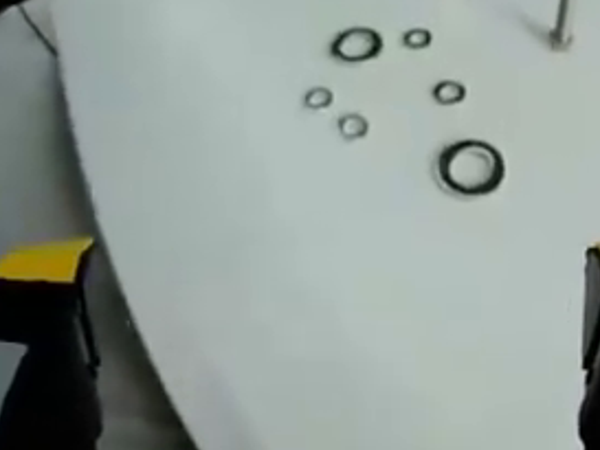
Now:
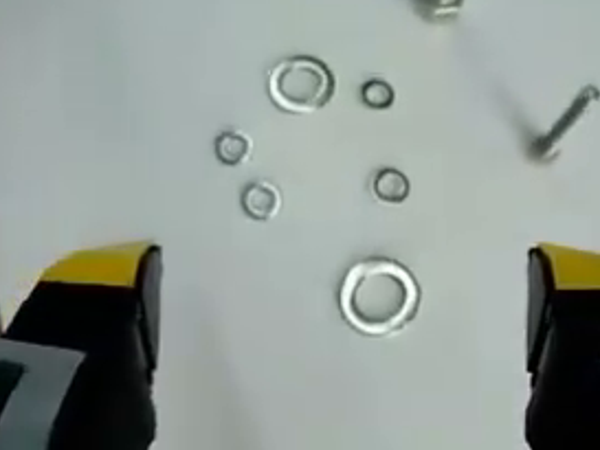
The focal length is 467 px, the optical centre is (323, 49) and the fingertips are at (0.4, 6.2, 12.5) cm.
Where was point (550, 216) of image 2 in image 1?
[583, 91]
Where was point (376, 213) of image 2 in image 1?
[445, 113]
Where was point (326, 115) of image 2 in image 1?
[382, 60]
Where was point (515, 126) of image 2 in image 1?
[532, 31]
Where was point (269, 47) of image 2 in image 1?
[320, 29]
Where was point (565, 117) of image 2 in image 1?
out of view
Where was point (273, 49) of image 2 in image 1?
[325, 30]
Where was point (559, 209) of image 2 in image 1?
[587, 77]
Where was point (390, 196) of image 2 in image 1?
[451, 100]
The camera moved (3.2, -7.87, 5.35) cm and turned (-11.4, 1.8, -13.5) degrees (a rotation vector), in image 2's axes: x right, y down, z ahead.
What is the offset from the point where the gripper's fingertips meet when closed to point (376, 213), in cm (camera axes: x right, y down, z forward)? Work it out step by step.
Match in image 1: (445, 113)
Lens distortion: small
With the camera's turn undone = (445, 113) rotated by (11.4, -1.8, 13.5) degrees = (421, 45)
Parallax in y = 45 - 213 = -168 px
Pixels from centre = 45 - 49 = -4 px
Depth = (focal length · move down - pixels from centre · move ahead) / parallax = (467 · (-7.87) - (-4) · 5.35) / (-168) = (-3675.29 - (-21.4)) / (-168) = -3653.89 / (-168) = 21.7 cm
Right of the camera ≈ 2.6 cm
Down from the camera ≈ 8.0 cm
From the fingertips = (right, down, depth) - fingertips = (2.6, 8.0, 21.7) - (0.4, 6.2, 12.5) = (2.2, 1.8, 9.2) cm
Between the fingers? no
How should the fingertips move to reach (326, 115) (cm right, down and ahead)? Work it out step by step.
Match in image 1: (382, 60)
Lens distortion: small
With the camera's turn undone = (382, 60) rotated by (11.4, -1.8, 13.5) degrees = (375, -21)
Parallax in y = -21 - 115 = -136 px
Pixels from centre = -21 - 49 = -70 px
Depth = (focal length · move down - pixels from centre · move ahead) / parallax = (467 · (-7.87) - (-70) · 5.35) / (-136) = (-3675.29 - (-374.5)) / (-136) = -3300.79 / (-136) = 24.3 cm
Right of the camera = (x - centre x) · depth / focal length = (326 - 323) · 24.3 / 467 = 0.2 cm
Down from the camera = (y - centre y) · depth / focal length = (115 - 49) · 24.3 / 467 = 3.4 cm
From the fingertips = (right, down, depth) - fingertips = (0.2, 3.4, 24.3) - (0.4, 6.2, 12.5) = (-0.2, -2.8, 11.8) cm
Between the fingers? no
